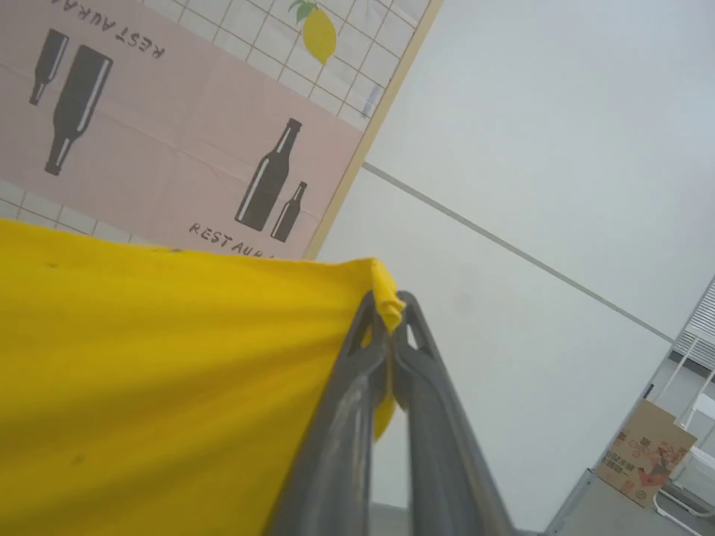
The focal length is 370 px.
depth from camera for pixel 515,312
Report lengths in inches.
Somewhere near 38in.
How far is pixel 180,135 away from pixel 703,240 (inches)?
That's roughly 56in.
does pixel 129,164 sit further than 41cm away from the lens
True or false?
True
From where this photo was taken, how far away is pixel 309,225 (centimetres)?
It's 66cm away.
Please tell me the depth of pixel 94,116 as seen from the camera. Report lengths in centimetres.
The depth is 54cm.
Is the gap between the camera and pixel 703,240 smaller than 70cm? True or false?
False
